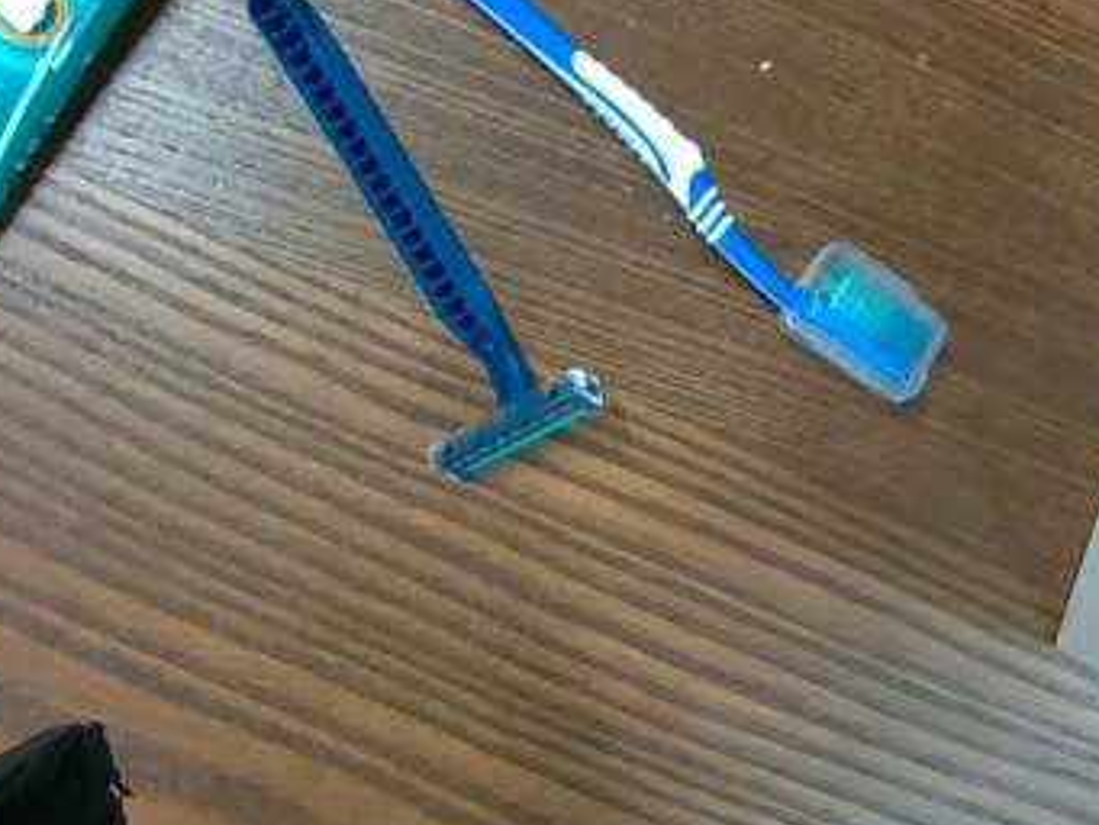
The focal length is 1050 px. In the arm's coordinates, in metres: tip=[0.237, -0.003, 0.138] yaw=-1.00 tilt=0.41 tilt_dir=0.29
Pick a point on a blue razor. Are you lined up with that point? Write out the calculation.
Blue razor: at (539, 407)
Going straight down, the gripper lands at: (542, 510)
Error right in the picture ~ -0.002 m
Error up in the picture ~ 0.025 m
Picture right, in the arm's axes = (cos(yaw), sin(yaw)) = (cos(-1.00), sin(-1.00)) = (0.540, -0.841)
Picture up, in the arm's axes = (-sin(yaw), cos(yaw)) = (0.841, 0.540)
Move = error right * picture right + error up * picture up = -0.002 * (0.540, -0.841) + 0.025 * (0.841, 0.540) = (0.020, 0.015) m
Goal = tip + move = (0.237, -0.003) + (0.020, 0.015) = (0.257, 0.012) m
Distance to move = sqrt(0.020**2 + 0.015**2) = 0.025 m
Lined up (within 0.02 m)? 0.025 >= 0.02, so no
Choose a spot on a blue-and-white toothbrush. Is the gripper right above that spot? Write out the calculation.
Blue-and-white toothbrush: at (855, 310)
Going straight down, the gripper lands at: (542, 510)
Error right in the picture ~ 0.069 m
Error up in the picture ~ 0.047 m
Picture right, in the arm's axes = (cos(yaw), sin(yaw)) = (cos(-1.00), sin(-1.00)) = (0.540, -0.841)
Picture up, in the arm's axes = (-sin(yaw), cos(yaw)) = (0.841, 0.540)
Move = error right * picture right + error up * picture up = 0.069 * (0.540, -0.841) + 0.047 * (0.841, 0.540) = (0.077, -0.033) m
Goal = tip + move = (0.237, -0.003) + (0.077, -0.033) = (0.314, -0.036) m
Distance to move = sqrt(0.077**2 + (-0.033)**2) = 0.084 m
Lined up (within 0.02 m)? 0.084 >= 0.02, so no
